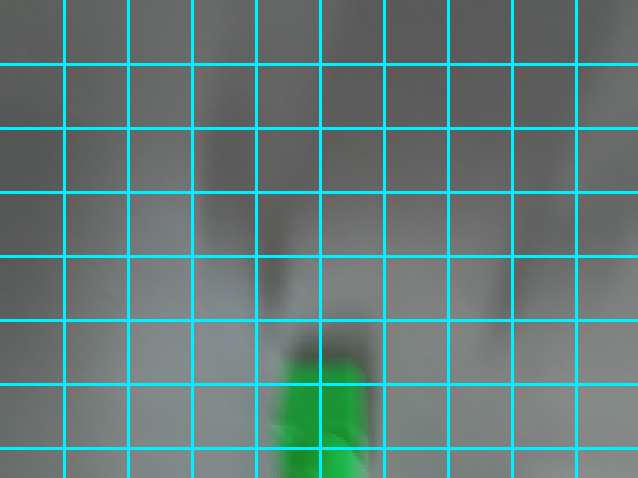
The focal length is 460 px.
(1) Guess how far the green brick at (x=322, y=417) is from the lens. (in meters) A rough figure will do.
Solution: 0.17 metres from the camera.
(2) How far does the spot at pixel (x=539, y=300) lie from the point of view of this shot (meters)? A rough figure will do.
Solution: The camera is 0.19 metres from the spot at pixel (x=539, y=300).
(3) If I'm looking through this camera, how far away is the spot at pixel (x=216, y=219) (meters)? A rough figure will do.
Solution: 0.18 metres from the camera.
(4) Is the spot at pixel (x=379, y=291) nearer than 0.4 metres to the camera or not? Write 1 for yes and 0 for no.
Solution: 1
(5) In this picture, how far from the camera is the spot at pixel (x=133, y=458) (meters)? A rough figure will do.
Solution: It's 0.22 metres away.
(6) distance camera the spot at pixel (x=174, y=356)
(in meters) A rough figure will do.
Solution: It's roughly 0.20 metres from the lens.
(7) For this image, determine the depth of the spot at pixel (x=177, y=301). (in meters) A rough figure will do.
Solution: I'd estimate 0.19 metres.
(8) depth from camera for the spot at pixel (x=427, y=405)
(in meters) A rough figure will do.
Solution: Depth: 0.21 metres.
